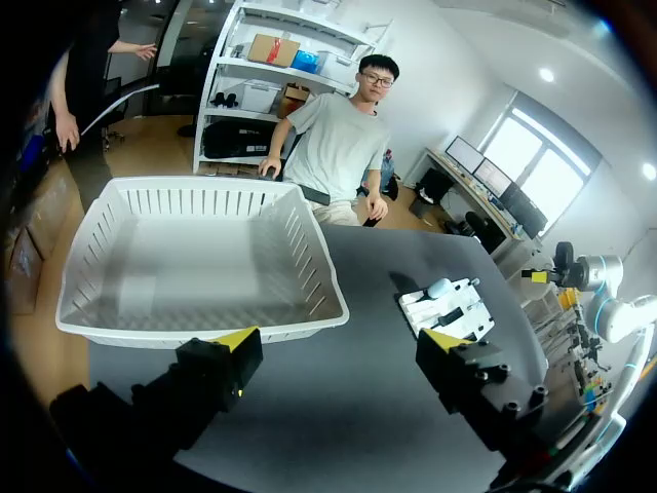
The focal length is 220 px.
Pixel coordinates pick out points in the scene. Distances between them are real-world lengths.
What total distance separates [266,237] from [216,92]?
5.746ft

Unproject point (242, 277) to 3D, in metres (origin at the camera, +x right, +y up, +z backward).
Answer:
(-0.131, -0.037, -0.276)

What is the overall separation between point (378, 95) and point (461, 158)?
90.03 inches

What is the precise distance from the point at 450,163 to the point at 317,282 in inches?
112.41

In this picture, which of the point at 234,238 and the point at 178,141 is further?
the point at 178,141

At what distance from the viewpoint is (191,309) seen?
21.4 centimetres

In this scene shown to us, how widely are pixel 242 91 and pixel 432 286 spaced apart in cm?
175.7

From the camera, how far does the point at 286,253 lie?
338 mm

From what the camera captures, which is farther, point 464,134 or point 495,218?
point 464,134

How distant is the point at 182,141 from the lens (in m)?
1.639

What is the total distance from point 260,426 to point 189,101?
3.216 metres

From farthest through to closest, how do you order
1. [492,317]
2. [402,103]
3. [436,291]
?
1. [402,103]
2. [492,317]
3. [436,291]

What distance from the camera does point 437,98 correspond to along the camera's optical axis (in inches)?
76.16

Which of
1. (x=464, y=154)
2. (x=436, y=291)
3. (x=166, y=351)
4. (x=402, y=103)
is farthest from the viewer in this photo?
(x=464, y=154)

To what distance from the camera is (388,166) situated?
2.151m

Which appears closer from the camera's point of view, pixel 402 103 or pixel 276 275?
pixel 276 275

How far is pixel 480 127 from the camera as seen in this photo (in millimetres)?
2280

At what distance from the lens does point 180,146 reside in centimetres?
156.9

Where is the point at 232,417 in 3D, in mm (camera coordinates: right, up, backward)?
(-110, -173, -154)

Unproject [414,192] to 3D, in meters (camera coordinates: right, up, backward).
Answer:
(1.160, 0.894, -3.074)

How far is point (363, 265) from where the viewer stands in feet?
1.311

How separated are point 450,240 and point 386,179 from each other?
1.759m

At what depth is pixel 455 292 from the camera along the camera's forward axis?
45.6 centimetres
